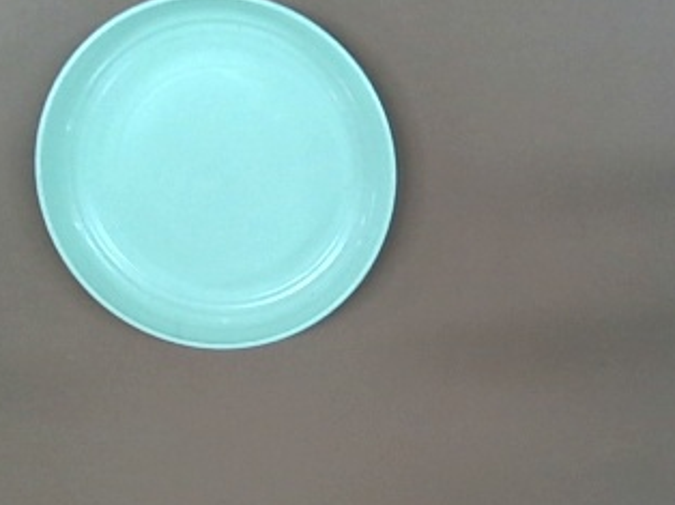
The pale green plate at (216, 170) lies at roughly 0.482 m from the camera.
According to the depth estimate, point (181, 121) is 0.474 m from the camera.
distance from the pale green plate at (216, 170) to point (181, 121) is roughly 0.033 m
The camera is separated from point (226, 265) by 0.494 m.
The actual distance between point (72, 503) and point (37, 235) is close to 0.185 m.
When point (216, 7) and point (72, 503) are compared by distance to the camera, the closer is point (216, 7).
